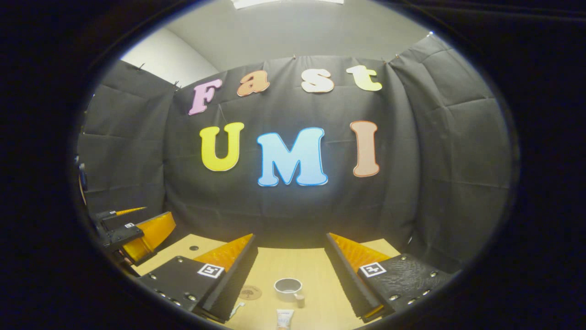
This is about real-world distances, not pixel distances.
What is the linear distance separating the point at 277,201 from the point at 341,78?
0.946 metres

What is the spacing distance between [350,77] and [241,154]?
2.960 ft

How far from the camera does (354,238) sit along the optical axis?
0.678 meters

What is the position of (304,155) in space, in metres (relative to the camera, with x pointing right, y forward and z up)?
(0.052, 0.721, 0.076)

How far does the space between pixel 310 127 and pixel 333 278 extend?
79.2 cm

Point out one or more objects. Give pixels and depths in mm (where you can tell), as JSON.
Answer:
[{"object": "wooden desktop", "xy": [316, 270], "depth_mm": 462}, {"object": "white toothpaste tube", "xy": [284, 319]}, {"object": "white cup", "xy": [289, 287]}, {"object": "round brown coaster", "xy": [250, 293]}]

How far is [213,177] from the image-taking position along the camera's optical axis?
760 millimetres

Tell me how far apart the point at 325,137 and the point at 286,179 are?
31.1 cm

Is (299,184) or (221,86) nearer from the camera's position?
(299,184)

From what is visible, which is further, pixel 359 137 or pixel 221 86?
pixel 221 86

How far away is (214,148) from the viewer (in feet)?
2.544

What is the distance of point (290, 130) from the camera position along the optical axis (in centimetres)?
74.8

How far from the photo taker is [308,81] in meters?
0.779

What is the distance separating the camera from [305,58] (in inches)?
32.26

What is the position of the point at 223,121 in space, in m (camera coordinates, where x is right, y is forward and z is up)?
(-0.428, 0.791, 0.326)

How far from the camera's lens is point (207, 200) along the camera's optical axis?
753mm

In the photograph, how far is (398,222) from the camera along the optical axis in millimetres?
635

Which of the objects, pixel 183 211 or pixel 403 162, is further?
pixel 183 211
